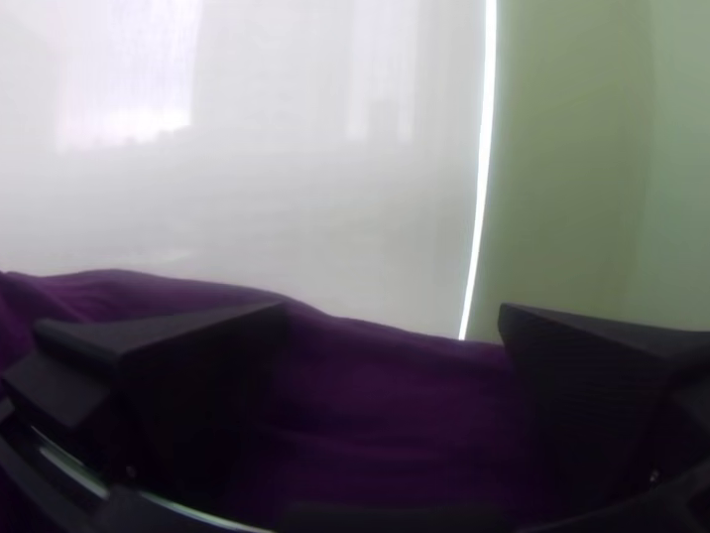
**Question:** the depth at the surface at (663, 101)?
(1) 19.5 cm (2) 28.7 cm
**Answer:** (2)

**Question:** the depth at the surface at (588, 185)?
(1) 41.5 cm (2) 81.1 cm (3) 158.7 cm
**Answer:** (1)

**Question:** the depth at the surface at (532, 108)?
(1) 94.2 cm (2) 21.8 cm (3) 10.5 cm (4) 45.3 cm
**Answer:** (4)

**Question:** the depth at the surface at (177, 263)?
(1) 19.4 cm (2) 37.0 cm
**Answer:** (2)

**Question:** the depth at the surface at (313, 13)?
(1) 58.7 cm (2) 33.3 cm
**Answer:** (2)

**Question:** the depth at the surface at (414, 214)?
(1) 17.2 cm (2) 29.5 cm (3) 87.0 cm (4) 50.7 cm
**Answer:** (4)

